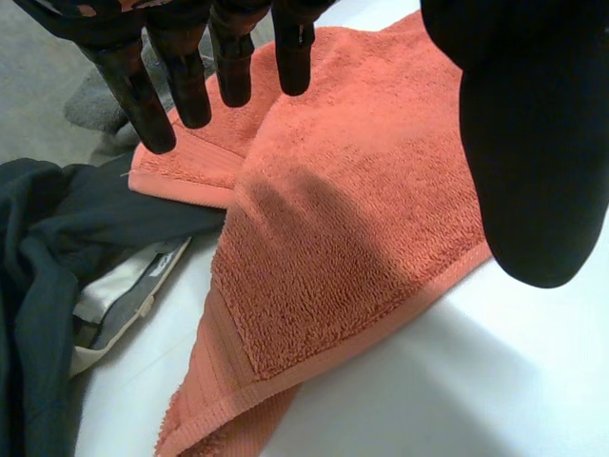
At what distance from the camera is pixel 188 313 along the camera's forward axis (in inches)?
9.05

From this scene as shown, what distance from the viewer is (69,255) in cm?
26.0

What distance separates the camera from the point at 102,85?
45.9 centimetres

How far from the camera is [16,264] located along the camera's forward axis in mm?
249

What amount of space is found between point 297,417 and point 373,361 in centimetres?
4.1

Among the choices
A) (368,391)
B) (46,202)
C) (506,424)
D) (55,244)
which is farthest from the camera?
(46,202)

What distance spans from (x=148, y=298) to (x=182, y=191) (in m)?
0.07

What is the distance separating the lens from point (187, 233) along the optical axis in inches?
9.95

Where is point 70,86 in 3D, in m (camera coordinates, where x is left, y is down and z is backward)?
(0.370, -0.230, -0.585)

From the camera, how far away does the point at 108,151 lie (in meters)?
0.51

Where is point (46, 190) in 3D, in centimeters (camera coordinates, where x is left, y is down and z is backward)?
(22.2, -3.5, -31.7)

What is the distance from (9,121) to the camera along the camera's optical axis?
22.34 inches

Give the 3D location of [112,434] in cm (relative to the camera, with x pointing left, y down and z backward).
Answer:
(9.8, 10.3, -18.9)

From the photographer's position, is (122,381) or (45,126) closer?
(122,381)

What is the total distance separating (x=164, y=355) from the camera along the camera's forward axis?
21.3cm

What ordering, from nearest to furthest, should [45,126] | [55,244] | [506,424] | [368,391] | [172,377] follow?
[506,424]
[368,391]
[172,377]
[55,244]
[45,126]

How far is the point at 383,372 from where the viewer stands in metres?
0.17

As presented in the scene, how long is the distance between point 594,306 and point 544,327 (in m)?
0.02

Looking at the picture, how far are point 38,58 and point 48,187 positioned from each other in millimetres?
368

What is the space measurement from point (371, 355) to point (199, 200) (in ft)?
0.51

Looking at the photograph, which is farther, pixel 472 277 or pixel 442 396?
pixel 472 277

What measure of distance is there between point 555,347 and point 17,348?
0.880 ft
